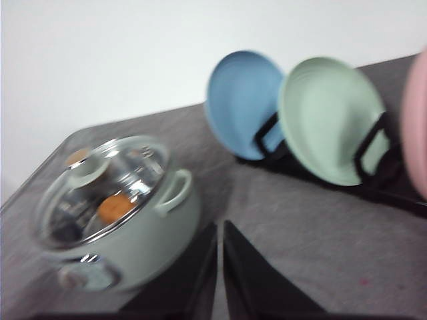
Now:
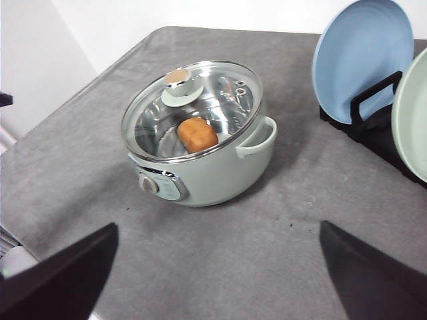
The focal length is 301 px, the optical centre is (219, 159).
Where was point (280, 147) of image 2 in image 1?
[210, 200]
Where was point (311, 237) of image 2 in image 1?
hidden
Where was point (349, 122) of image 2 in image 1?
[261, 157]
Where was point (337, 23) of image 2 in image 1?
[219, 78]
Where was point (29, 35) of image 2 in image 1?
out of view
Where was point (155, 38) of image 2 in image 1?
[70, 141]
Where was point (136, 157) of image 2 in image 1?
[52, 252]
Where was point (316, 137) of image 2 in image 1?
[239, 180]
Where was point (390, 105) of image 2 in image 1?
hidden
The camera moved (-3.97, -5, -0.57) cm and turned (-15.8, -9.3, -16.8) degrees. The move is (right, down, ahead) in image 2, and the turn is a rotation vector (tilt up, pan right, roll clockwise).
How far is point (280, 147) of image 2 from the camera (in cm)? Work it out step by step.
Match in image 1: (210, 200)
Lens distortion: small
With the camera's turn undone = (210, 200) rotated by (15.8, 9.3, 16.8) degrees = (259, 120)
Disparity in y = 120 - 147 = -27 px
Pixels from centre = 120 - 159 = -39 px
Depth = (focal length * move down - pixels from centre * move ahead) / disparity = (301 * (-5) - (-39) * (-0.57)) / (-27) = (-1505 - 22.23) / (-27) = -1527.23 / (-27) = 56.6 cm
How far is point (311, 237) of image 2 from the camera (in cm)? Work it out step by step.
Match in image 1: hidden, so can't triangulate
Depth by eye ≈ 43.5 cm
